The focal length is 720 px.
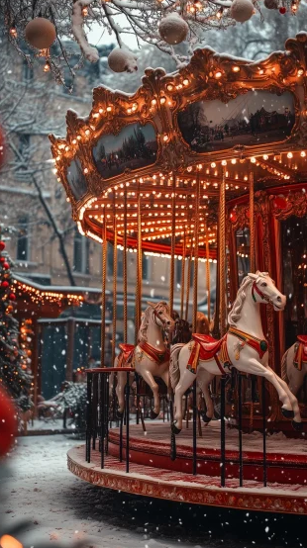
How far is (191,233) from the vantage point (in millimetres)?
13624

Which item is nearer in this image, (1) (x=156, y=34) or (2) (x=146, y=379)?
(2) (x=146, y=379)

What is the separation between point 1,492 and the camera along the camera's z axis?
2552 mm

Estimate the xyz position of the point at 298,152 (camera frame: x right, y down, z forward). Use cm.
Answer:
(171, -143, 844)

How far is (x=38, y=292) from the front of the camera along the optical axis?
723 inches

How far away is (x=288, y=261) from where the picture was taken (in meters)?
9.45

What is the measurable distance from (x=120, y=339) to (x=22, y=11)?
85.2 ft

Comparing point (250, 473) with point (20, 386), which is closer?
point (250, 473)

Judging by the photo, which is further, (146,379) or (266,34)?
(266,34)

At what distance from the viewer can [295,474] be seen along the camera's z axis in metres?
6.45

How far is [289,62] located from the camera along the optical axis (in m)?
7.14

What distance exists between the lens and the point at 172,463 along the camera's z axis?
7.33 metres

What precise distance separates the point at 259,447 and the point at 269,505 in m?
1.42

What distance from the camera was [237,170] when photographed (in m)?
9.54

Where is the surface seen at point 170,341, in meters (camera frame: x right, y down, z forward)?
(0.22, 0.84, 8.91)

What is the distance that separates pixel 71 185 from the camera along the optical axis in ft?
34.7

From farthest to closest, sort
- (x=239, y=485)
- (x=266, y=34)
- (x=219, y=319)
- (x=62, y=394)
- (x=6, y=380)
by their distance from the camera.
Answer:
(x=266, y=34), (x=62, y=394), (x=6, y=380), (x=219, y=319), (x=239, y=485)

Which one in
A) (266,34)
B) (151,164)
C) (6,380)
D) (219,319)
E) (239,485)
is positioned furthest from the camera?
(266,34)

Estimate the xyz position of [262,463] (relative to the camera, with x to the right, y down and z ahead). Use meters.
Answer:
(1.00, 1.74, 6.58)

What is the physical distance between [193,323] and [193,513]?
2.23 metres

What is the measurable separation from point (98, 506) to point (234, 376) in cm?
216

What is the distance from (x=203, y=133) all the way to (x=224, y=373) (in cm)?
265

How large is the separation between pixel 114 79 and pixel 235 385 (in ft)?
75.7
